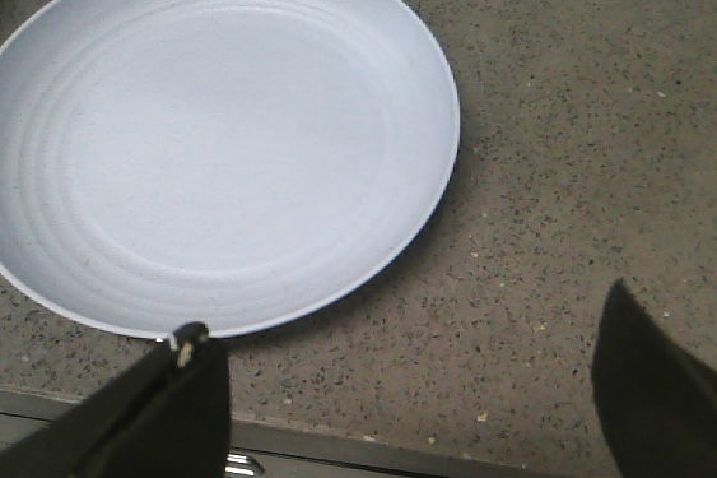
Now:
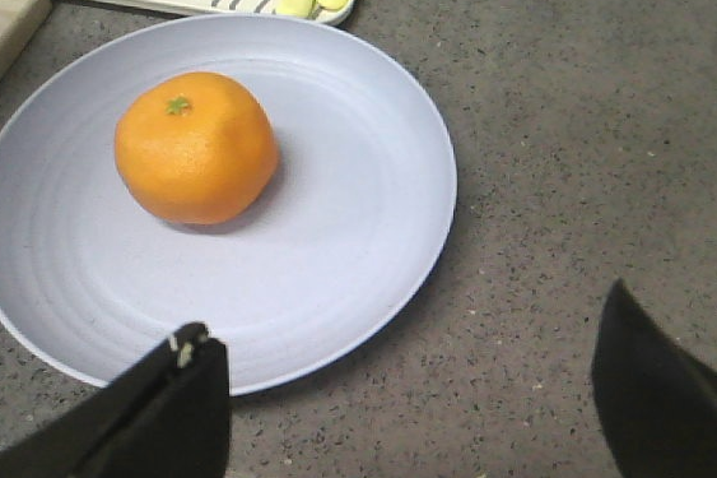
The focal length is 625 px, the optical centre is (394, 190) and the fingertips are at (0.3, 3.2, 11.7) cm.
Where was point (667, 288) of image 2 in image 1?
[675, 231]
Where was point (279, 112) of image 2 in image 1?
[275, 50]
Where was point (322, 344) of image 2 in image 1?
[321, 286]
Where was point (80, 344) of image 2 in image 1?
[74, 285]
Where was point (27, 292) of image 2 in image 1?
[17, 233]
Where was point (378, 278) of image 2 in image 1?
[378, 221]
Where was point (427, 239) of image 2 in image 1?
[428, 181]
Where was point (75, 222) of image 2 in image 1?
[65, 162]
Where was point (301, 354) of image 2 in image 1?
[299, 296]
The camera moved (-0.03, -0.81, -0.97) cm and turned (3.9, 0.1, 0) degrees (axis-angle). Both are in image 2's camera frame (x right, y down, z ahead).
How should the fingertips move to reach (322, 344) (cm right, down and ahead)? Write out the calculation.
Same point in image 1: (321, 286)
Lens distortion: small
With the camera's turn undone = (321, 286) rotated by (-3.9, -0.1, 0) degrees = (319, 330)
Disparity in y = 330 - 344 = -14 px
Pixels from centre = 330 - 190 = 140 px
Depth = (focal length * move down - pixels from centre * move ahead) / disparity = (625 * (-0.81) - 140 * (-0.97)) / (-14) = (-506.25 - (-135.8)) / (-14) = -370.45 / (-14) = 26.5 cm
Right of the camera = (x - centre x) * depth / focal length = (322 - 394) * 26.5 / 625 = -3.1 cm
Down from the camera = (y - centre y) * depth / focal length = (344 - 190) * 26.5 / 625 = 6.5 cm
Offset = (right, down, depth) - fingertips = (-3.1, 6.5, 26.5) - (0.3, 3.2, 11.7) = (-3.4, 3.3, 14.8) cm
Would the fingertips close on that exact spot? no
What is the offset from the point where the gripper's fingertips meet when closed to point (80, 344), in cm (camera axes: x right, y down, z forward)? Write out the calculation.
Same point in image 1: (74, 285)
Lens distortion: small, but there's too little parallax to triangulate reliably
Depth ~ 27.0 cm
Right of the camera ~ -13.4 cm
Down from the camera ~ 6.6 cm
Offset = (right, down, depth) - fingertips = (-13.4, 6.6, 27.0) - (0.3, 3.2, 11.7) = (-13.7, 3.4, 15.3) cm
Would the fingertips close on that exact spot? no
